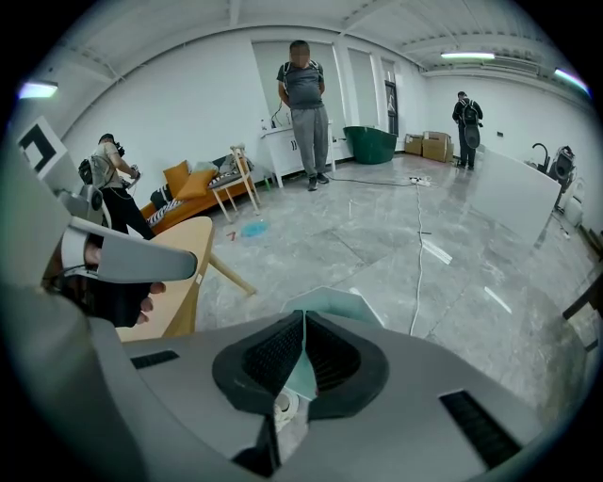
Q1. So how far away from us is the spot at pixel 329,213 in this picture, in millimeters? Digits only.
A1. 1135

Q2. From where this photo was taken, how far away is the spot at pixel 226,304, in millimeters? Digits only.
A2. 651

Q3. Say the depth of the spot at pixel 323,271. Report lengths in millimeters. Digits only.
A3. 708

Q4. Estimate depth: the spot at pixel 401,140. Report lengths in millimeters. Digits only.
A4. 2823

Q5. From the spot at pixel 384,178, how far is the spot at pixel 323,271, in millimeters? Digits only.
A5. 1616

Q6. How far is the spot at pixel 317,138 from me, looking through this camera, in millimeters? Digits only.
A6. 1422

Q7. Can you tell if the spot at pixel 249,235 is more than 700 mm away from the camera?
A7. Yes.

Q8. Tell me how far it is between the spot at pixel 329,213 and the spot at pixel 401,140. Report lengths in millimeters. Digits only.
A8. 3800

